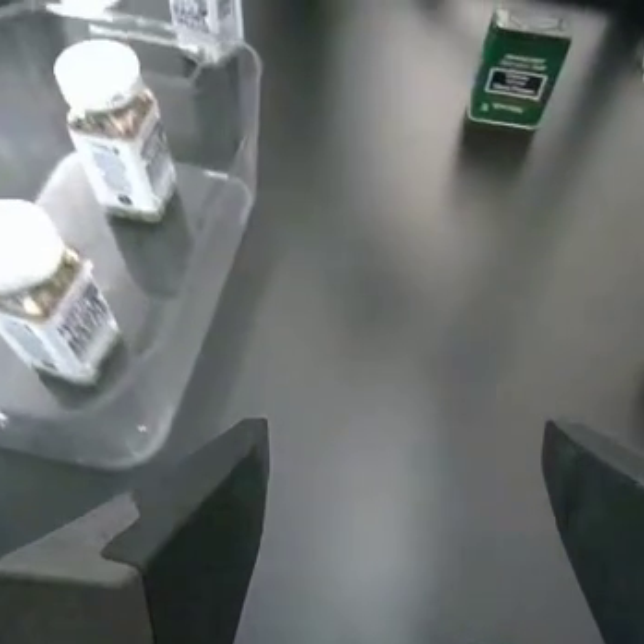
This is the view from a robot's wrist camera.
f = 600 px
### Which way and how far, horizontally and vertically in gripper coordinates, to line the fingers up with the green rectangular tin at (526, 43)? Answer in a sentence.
The in-plane displacement from the gripper axis to the green rectangular tin at (526, 43) amounts to 11.2 cm right and 10.8 cm up.

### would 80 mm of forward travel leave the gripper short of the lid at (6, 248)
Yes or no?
Yes

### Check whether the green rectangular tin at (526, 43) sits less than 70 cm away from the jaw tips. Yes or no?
Yes

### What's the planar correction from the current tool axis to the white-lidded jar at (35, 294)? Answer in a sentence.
To center the white-lidded jar at (35, 294) on the tool axis, the gripper moves 15.9 cm left and 2.1 cm down.

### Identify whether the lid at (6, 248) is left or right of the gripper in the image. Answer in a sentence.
Aligning the TCP with the lid at (6, 248) requires a shift to the left.

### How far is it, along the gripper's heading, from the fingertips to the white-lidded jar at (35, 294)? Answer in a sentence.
The fingertips would draw even with the white-lidded jar at (35, 294) after a forward move of 17.0 cm.

